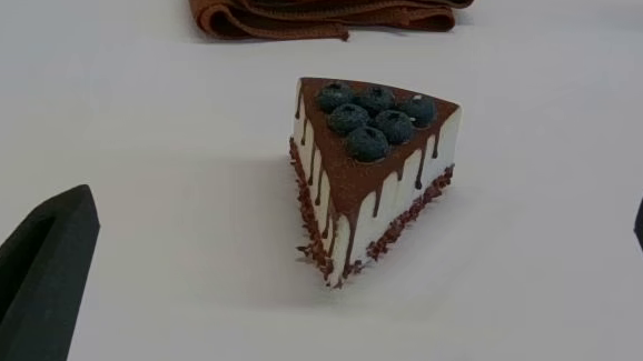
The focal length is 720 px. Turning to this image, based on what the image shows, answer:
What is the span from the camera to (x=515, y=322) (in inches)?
10.41

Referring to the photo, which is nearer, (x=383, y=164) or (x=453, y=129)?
(x=383, y=164)

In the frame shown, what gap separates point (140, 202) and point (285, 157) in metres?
0.072

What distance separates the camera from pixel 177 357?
9.42 inches

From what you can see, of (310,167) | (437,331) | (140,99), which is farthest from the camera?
(140,99)

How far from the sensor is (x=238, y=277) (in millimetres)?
273

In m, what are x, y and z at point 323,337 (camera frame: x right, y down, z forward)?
(0.001, 0.056, 0.252)

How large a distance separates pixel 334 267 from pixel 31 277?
0.174 m

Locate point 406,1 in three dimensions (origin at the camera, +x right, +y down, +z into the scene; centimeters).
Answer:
(5.3, -11.2, 46.3)

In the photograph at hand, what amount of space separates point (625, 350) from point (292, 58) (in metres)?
0.246

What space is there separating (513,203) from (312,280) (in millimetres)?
107

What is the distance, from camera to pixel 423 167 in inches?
11.52

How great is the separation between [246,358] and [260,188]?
9.6 cm

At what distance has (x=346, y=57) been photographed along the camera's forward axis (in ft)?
1.408

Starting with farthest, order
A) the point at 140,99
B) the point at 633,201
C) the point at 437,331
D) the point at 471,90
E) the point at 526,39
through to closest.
the point at 526,39 > the point at 471,90 > the point at 140,99 > the point at 633,201 > the point at 437,331

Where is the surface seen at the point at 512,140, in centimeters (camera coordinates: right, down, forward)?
(9.7, -2.0, 36.9)

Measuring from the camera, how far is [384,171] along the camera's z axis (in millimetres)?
265

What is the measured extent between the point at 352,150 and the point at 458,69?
0.184m

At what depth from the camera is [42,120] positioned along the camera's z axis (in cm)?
35.0

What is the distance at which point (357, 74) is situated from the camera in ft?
1.353

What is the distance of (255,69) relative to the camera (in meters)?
0.407

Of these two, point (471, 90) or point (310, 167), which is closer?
point (310, 167)

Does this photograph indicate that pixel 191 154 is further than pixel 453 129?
Yes
